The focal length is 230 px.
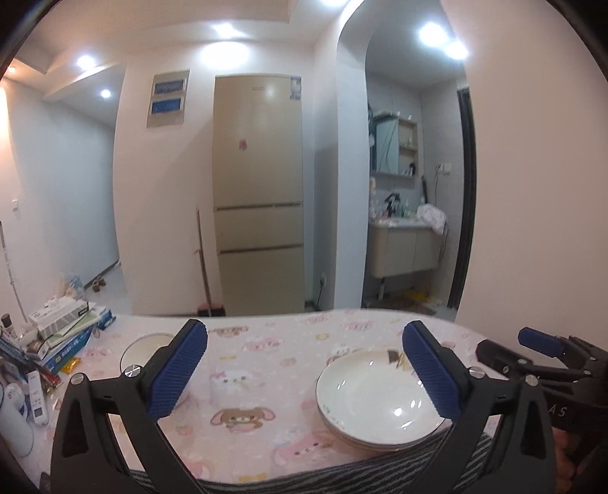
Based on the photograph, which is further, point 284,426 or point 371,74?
point 371,74

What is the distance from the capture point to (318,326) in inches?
21.76

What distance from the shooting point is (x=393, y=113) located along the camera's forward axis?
187.3 cm

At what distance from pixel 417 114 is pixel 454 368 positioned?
2.712 meters

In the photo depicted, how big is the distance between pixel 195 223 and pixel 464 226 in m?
2.299

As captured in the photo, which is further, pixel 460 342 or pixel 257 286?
pixel 257 286

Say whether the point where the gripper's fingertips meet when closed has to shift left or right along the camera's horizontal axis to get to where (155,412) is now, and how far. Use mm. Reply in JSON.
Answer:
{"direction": "left", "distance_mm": 53}

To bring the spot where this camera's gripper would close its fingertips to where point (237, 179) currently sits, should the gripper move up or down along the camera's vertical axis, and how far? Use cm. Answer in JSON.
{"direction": "up", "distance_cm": 44.7}

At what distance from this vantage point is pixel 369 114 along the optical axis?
4.970 feet

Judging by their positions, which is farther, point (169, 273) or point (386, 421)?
point (169, 273)

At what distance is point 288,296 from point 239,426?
3.963 ft

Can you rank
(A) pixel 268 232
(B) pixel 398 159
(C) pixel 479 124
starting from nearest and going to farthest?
(C) pixel 479 124, (A) pixel 268 232, (B) pixel 398 159

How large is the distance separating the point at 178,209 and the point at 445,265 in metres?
2.435

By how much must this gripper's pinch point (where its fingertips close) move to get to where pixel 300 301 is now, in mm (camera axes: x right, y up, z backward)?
(-18, -281, -1378)

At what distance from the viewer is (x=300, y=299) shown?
1503mm

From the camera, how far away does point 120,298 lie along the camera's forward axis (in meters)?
2.063

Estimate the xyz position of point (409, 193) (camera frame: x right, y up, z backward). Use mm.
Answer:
(1075, 609, -2128)

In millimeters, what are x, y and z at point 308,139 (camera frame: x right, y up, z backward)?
(48, 942, -1762)

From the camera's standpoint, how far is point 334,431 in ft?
0.751

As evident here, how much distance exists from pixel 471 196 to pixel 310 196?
4.834 ft

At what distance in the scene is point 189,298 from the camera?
1750 mm

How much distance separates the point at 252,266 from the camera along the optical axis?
4.431 feet

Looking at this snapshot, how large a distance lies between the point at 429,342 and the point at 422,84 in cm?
277.1

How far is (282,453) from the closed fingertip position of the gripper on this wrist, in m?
0.248

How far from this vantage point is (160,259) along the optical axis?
1.620 m

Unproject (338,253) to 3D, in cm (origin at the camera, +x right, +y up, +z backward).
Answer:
(24.0, 0.0, -158.3)

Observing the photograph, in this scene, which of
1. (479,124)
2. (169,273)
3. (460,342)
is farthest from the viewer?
(169,273)
